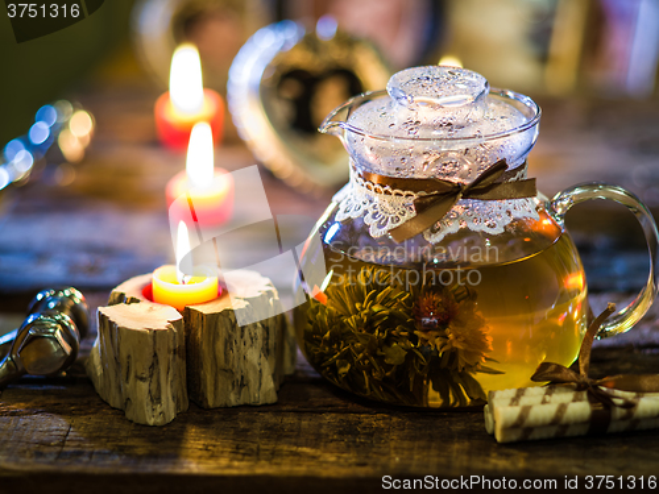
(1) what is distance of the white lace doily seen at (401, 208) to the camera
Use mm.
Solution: 494 mm.
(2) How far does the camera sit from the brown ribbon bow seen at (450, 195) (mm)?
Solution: 485 mm.
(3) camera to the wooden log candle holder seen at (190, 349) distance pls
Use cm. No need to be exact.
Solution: 51 cm.
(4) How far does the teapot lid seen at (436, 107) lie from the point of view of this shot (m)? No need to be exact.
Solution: 0.49 m.
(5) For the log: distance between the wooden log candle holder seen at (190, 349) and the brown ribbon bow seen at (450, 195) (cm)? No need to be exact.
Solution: 15 cm.
